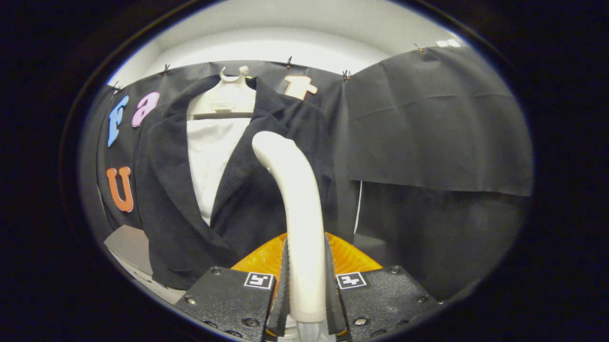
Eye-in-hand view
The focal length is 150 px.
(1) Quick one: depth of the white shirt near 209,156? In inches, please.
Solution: 7.9 in.
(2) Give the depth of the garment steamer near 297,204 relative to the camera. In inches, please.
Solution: 4.4 in.
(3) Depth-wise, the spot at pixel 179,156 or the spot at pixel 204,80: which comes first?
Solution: The spot at pixel 179,156.
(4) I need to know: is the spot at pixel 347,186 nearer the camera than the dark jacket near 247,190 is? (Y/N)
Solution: N.
